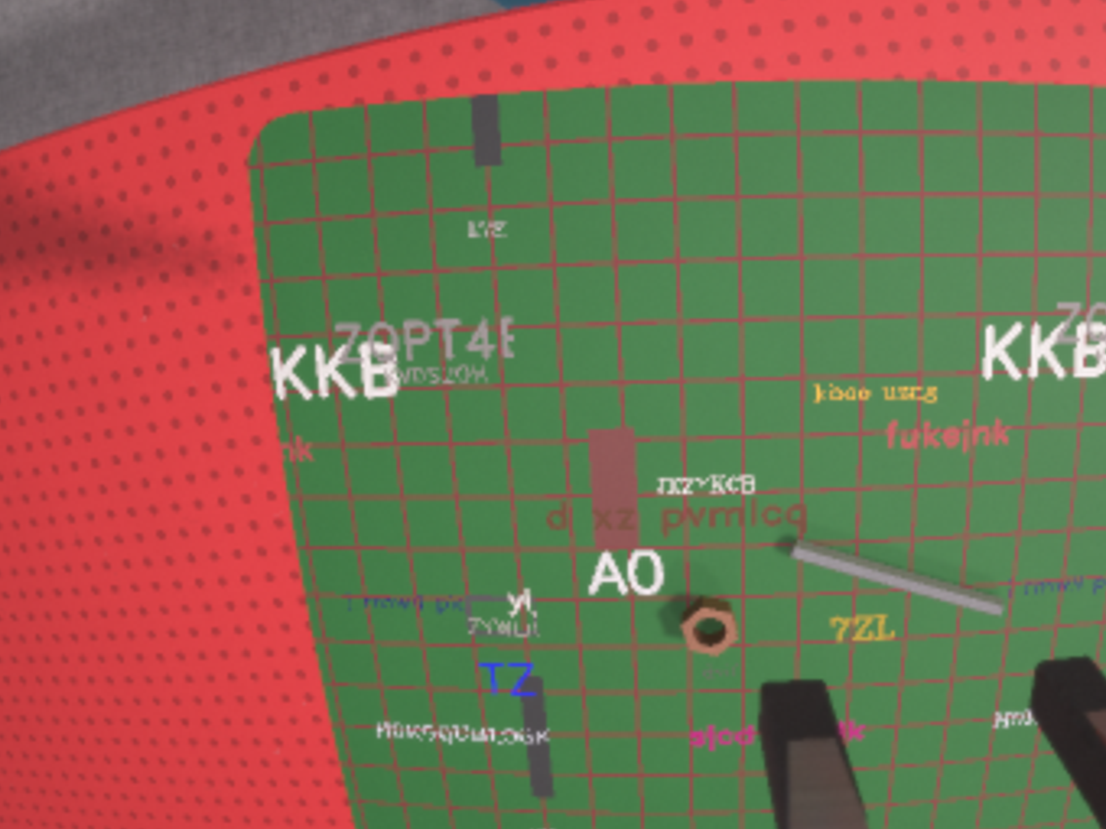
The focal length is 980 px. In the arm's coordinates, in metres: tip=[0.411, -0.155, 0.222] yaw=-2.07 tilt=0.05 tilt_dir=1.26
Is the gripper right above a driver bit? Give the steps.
Driver bit: at (896, 577)
Spot straight below the gripper: (786, 347)
Offset right in the picture: about 0.036 m
Offset up in the picture: about -0.072 m
Picture right, in the arm's axes = (cos(yaw), sin(yaw)) = (cos(-2.07), sin(-2.07)) = (-0.479, -0.878)
Picture up, in the arm's axes = (-sin(yaw), cos(yaw)) = (0.878, -0.479)
Move = offset right * picture right + offset up * picture up = 0.036 * (-0.479, -0.878) + (-0.072) * (0.878, -0.479) = (-0.080, 0.003) m
Target = tip + move = (0.411, -0.155) + (-0.080, 0.003) = (0.331, -0.152) m
Distance to move = sqrt((-0.080)^2 + 0.003^2) = 0.080 m
Lined up (within 0.02 m)? 0.080 >= 0.02, so no
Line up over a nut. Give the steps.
Nut: at (717, 638)
Spot straight below the gripper: (786, 347)
Offset right in the picture: about -0.021 m
Offset up in the picture: about -0.093 m
Picture right, in the arm's axes = (cos(yaw), sin(yaw)) = (cos(-2.07), sin(-2.07)) = (-0.479, -0.878)
Picture up, in the arm's axes = (-sin(yaw), cos(yaw)) = (0.878, -0.479)
Move = offset right * picture right + offset up * picture up = -0.021 * (-0.479, -0.878) + (-0.093) * (0.878, -0.479) = (-0.072, 0.063) m
Target = tip + move = (0.411, -0.155) + (-0.072, 0.063) = (0.339, -0.092) m
Distance to move = sqrt((-0.072)^2 + 0.063^2) = 0.096 m
Lined up already (within 0.02 m)? 0.096 >= 0.02, so no
